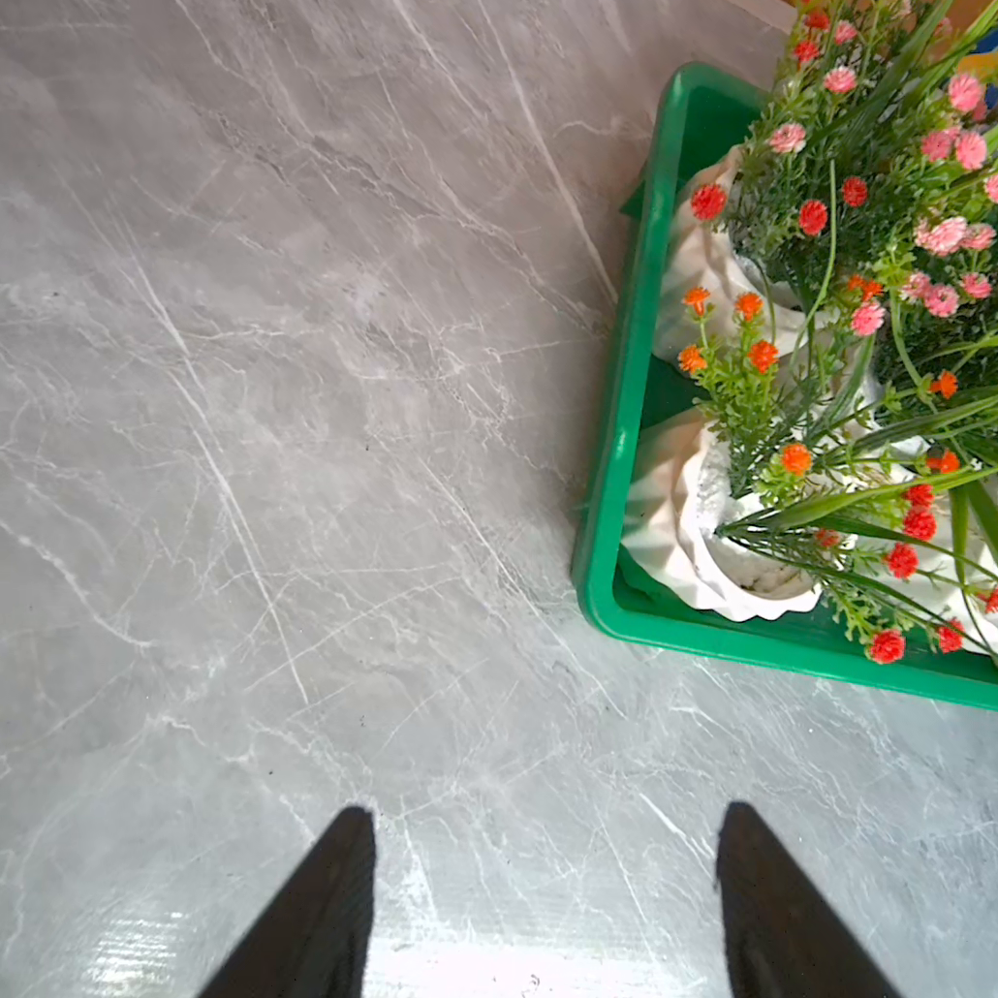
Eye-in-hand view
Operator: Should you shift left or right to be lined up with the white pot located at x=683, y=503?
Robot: Right for the white pot located at x=683, y=503.
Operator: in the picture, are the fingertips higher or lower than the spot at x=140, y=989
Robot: The fingertips are higher in the picture.
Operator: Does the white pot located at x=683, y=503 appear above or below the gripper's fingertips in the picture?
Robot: In the picture, the white pot located at x=683, y=503 is above the gripper's fingertips.
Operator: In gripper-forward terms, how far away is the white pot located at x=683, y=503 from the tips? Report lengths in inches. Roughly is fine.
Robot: The white pot located at x=683, y=503: 6 inches.
